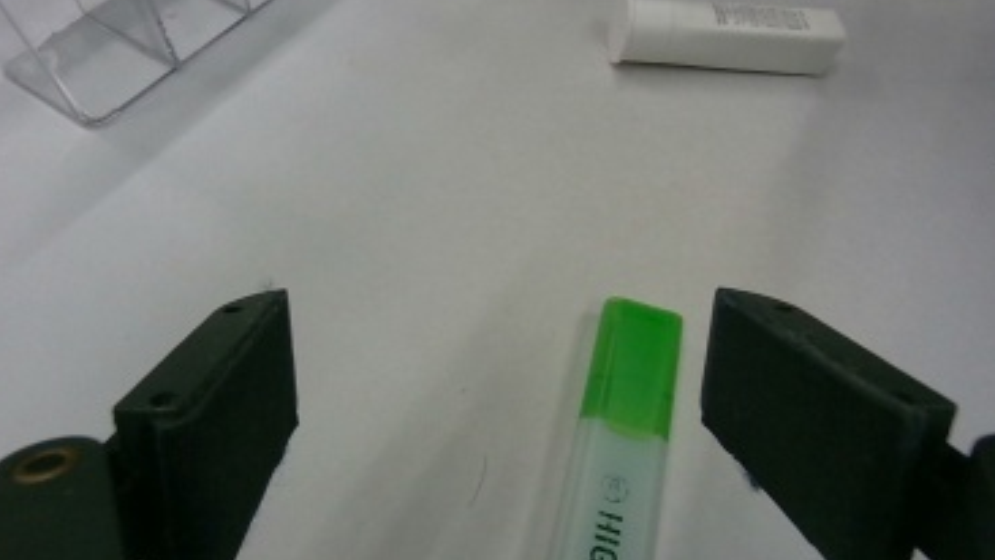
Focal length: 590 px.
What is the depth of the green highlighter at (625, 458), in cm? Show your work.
Real size ≈ 2.3 cm
Edge pixels: (572, 451), (664, 464)
Size in pixels = sqrt((664 - 572)^2 + (464 - 451)^2) = 93 px
Depth = focal length * real size / size in pixels = 590 * 2.3 / 93 = 14.6 cm
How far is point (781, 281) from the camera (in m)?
0.196
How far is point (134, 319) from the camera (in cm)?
18.2
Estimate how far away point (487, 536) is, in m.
0.153
